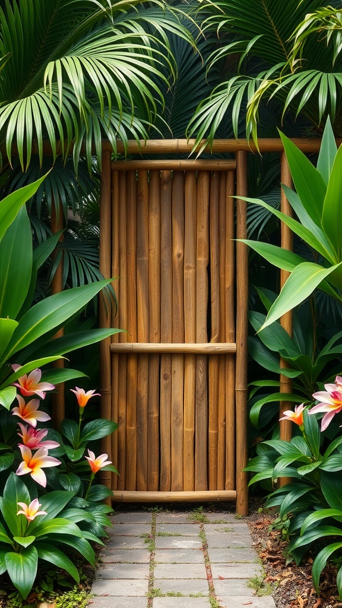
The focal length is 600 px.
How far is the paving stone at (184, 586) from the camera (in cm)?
236.7
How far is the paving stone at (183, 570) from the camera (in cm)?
248.2
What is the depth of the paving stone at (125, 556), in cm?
262.9
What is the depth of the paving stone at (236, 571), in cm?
248.6
